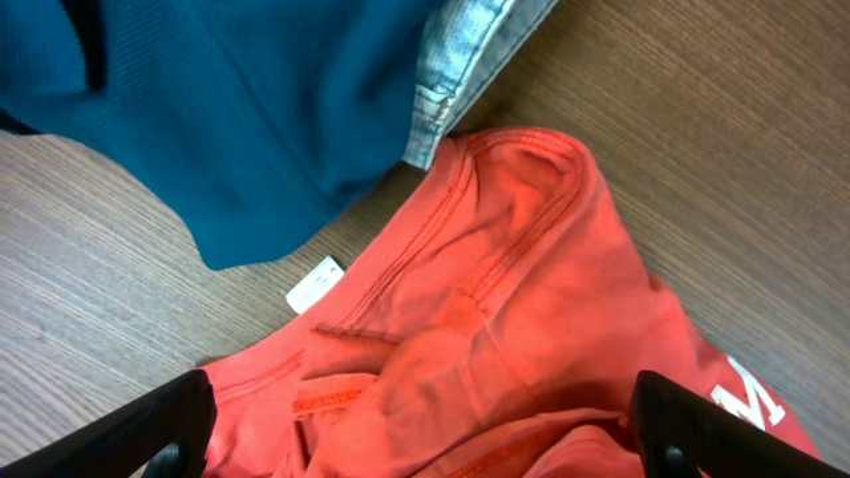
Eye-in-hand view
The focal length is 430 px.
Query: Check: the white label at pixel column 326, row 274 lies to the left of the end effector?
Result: yes
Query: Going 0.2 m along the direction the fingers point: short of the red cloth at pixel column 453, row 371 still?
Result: no
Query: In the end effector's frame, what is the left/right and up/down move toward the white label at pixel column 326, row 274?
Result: 0.051 m left; 0.042 m down
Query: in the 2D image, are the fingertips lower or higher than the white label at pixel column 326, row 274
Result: lower
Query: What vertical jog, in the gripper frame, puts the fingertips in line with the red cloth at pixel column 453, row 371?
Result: 0.082 m down
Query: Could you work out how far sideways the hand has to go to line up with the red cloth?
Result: 0.015 m right
